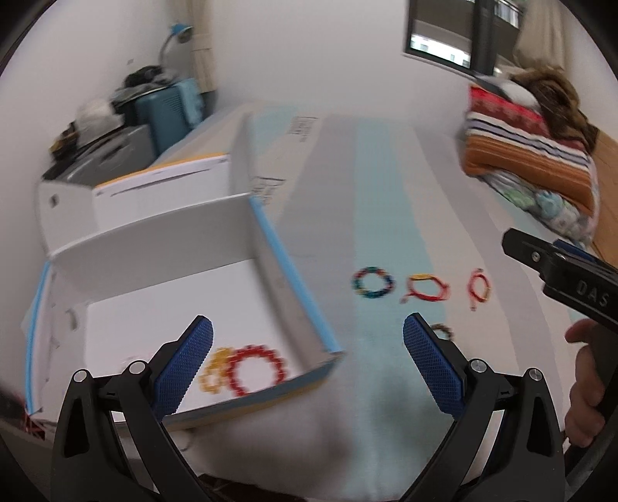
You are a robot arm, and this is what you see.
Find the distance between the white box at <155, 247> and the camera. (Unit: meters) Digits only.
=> 0.278
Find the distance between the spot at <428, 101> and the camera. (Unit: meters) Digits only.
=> 0.914
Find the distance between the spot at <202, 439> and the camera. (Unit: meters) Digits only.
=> 0.186
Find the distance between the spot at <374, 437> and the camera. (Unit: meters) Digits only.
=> 0.200
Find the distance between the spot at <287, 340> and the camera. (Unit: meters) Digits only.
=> 0.282
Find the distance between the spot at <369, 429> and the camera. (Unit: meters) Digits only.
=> 0.207
